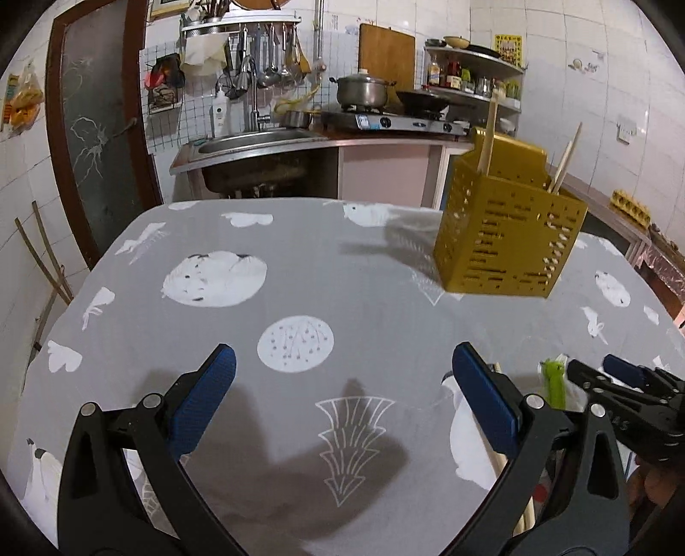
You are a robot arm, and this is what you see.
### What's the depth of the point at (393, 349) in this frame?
Maybe 20.6 centimeters.

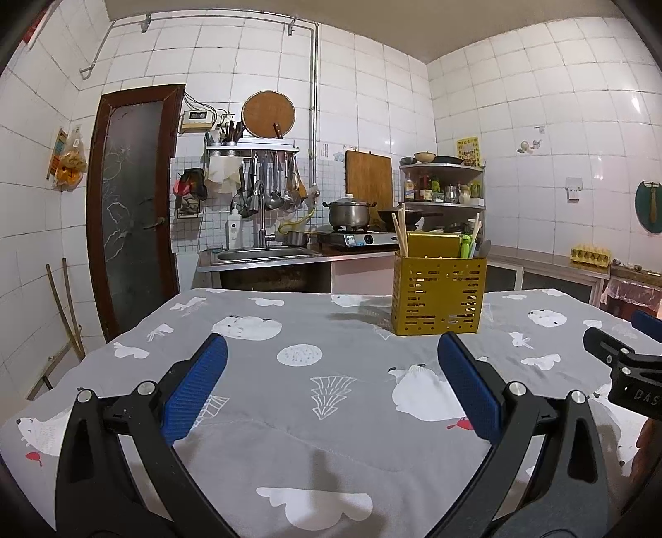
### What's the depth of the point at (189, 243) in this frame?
Maybe 140.8 centimeters.

